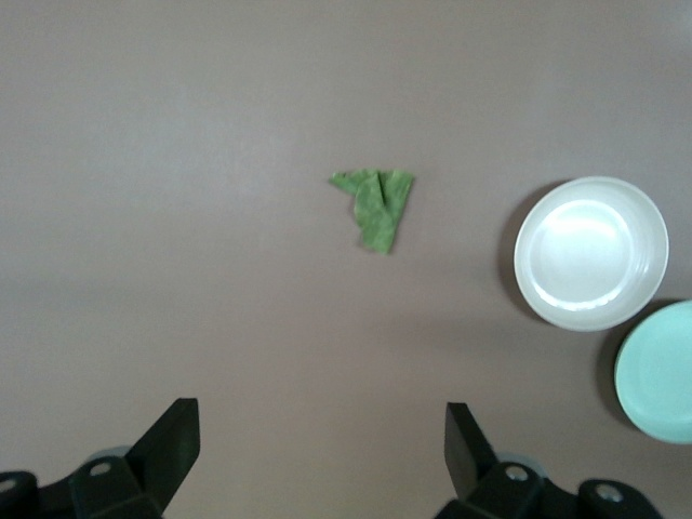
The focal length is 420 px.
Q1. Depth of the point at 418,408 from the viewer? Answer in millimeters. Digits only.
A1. 590

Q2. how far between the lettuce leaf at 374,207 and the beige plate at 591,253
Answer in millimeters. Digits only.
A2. 295

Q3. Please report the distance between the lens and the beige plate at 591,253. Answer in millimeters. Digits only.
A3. 551

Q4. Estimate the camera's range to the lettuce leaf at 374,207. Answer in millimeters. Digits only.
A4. 545

